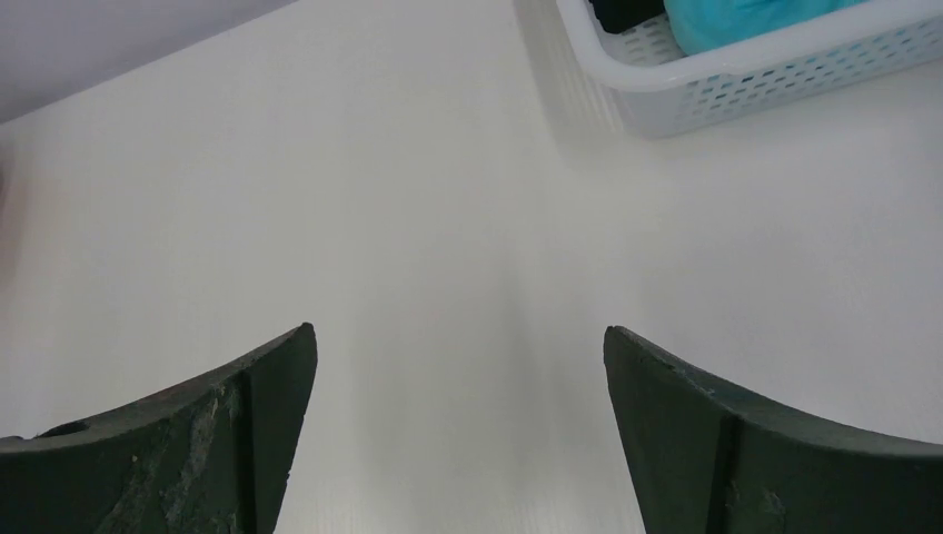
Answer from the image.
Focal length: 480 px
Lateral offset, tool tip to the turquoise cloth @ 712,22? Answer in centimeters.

The left/right displacement of the turquoise cloth @ 712,22 relative to the tool tip is 16.7 cm right.

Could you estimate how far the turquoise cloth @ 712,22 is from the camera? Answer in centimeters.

The camera sees the turquoise cloth @ 712,22 at a depth of 32.1 cm.

